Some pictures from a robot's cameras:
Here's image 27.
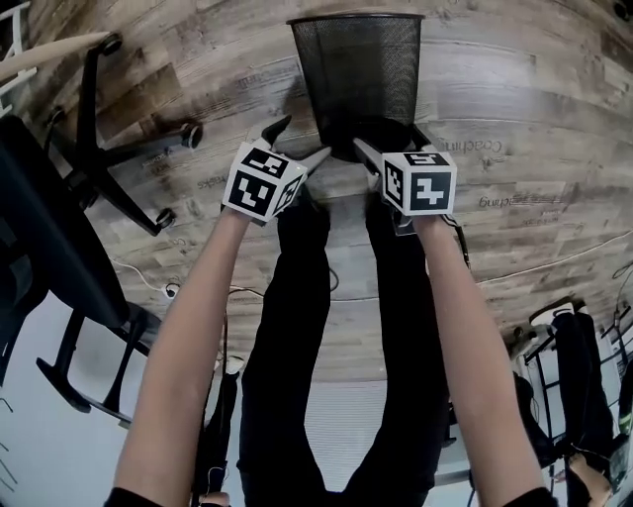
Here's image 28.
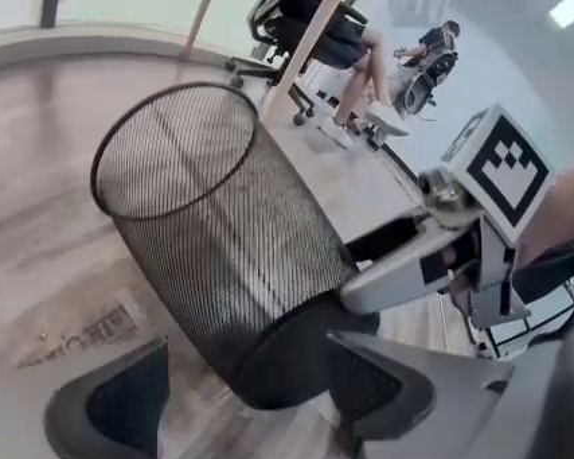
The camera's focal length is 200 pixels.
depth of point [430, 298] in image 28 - 81.6cm.
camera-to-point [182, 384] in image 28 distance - 18.8cm.
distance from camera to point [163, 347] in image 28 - 6.4cm.
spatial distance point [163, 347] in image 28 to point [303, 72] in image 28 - 143.8cm.
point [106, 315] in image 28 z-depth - 17.6cm.
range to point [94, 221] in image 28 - 22.1cm.
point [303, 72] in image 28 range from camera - 107.8cm.
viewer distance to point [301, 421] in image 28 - 24.0cm.
